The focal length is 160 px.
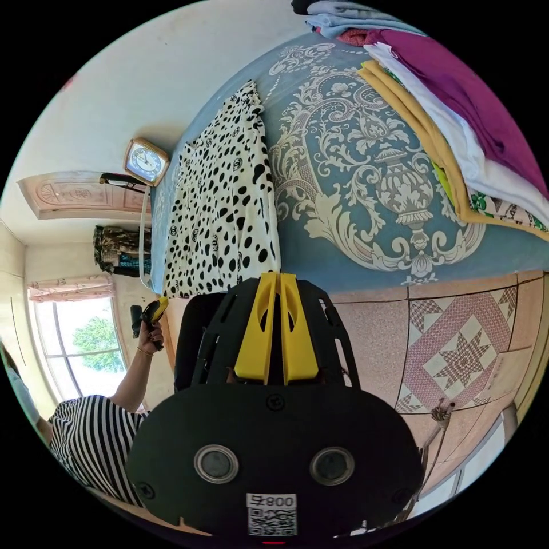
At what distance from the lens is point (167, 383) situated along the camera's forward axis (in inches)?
112.32

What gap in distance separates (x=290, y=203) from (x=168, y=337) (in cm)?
411.0

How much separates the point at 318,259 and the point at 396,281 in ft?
0.406

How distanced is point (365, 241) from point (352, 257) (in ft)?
0.092

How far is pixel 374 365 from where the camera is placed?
2.261 ft

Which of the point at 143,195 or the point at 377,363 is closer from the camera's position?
the point at 377,363

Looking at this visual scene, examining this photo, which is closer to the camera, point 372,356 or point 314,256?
point 314,256

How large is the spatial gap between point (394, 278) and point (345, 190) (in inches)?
5.67

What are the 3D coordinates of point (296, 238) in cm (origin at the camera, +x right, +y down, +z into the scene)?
(3.2, -6.5, 25.4)

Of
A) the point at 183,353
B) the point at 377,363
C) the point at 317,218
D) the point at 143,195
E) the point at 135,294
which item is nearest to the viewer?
the point at 317,218

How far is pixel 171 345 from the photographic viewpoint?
10.319 ft

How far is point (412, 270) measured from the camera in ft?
0.550

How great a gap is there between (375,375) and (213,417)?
3.212ft

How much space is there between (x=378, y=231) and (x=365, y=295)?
0.639 metres

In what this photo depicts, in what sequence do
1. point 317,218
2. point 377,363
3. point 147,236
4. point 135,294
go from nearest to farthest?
point 317,218, point 377,363, point 147,236, point 135,294

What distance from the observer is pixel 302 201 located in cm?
24.4

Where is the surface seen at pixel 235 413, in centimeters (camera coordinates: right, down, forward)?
(-1.4, 4.4, 4.0)

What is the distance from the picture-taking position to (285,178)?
264 millimetres

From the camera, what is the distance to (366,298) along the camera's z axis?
0.716m

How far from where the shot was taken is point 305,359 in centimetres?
6.5

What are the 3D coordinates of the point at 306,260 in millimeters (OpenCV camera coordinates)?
(47, -29, 251)

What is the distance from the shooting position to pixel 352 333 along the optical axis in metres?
0.766

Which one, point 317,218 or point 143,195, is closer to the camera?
point 317,218
